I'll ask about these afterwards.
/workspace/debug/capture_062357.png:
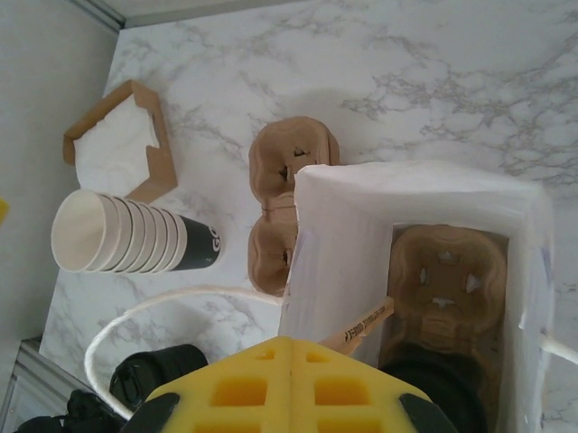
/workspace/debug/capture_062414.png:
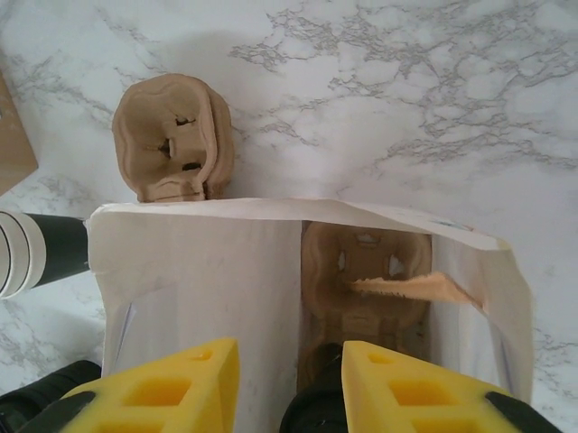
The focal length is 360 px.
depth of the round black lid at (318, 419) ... 22.4 cm
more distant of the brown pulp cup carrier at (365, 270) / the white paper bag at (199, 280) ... The brown pulp cup carrier
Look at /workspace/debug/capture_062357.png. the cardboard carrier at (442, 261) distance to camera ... 39.0 cm
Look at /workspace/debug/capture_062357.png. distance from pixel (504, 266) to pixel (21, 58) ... 85.3 cm
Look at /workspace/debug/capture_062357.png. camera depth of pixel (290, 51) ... 54.0 cm
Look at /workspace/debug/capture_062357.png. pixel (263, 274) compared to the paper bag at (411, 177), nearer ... The paper bag at (411, 177)
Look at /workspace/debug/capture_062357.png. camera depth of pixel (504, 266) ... 32.9 cm
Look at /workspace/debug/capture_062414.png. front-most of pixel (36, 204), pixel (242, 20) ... Pixel (242, 20)
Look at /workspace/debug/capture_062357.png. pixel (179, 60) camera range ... 65.7 cm
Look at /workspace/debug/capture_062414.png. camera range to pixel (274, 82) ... 36.7 cm
